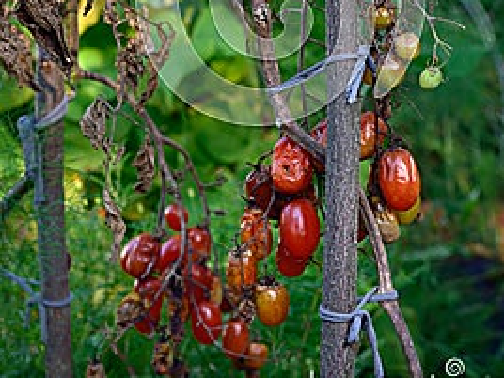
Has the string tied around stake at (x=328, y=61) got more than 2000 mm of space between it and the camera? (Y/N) N
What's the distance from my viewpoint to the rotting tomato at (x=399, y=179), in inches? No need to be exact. 51 in
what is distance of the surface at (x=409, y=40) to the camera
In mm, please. 1272 mm
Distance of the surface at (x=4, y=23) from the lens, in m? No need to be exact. 1.30 m
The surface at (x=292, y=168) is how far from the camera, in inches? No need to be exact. 52 in
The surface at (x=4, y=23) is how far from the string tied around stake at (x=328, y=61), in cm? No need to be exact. 24 cm
